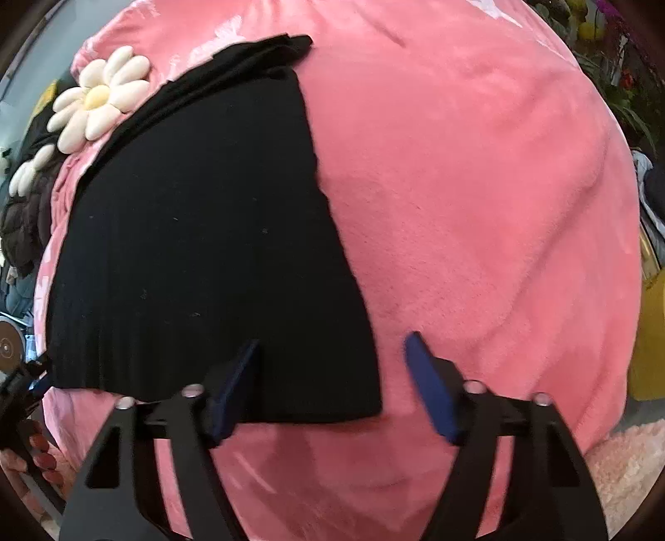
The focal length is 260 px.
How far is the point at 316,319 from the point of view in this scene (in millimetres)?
123

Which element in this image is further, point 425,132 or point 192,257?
point 425,132

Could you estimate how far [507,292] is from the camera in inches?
4.80

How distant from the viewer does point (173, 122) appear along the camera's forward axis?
0.717ft

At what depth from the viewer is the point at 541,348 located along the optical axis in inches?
4.29

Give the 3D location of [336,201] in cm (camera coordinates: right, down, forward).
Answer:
(0.2, -4.3, 15.4)

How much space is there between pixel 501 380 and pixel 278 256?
14.0cm

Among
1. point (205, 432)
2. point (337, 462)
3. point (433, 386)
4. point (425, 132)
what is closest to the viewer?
point (205, 432)

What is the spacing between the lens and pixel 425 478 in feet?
0.316

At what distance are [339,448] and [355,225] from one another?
12.4cm

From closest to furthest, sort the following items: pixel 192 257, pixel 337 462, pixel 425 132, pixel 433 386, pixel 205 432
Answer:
pixel 205 432
pixel 433 386
pixel 337 462
pixel 192 257
pixel 425 132

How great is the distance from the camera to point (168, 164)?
18.2 centimetres

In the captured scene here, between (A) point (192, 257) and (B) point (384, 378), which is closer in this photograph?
(B) point (384, 378)

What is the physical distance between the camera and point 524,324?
115 mm

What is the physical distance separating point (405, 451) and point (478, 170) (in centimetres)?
18.6

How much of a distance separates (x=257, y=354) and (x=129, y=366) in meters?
0.108

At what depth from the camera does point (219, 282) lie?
0.434 ft

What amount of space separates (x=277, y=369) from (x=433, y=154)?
0.174 metres

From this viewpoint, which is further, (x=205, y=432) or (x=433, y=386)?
(x=433, y=386)

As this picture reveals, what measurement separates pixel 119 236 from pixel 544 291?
323mm

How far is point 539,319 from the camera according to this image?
0.376 feet

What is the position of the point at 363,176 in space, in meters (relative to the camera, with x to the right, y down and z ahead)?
(0.020, -0.061, 0.160)

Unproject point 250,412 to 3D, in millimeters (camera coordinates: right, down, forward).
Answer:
(-42, 72, 112)
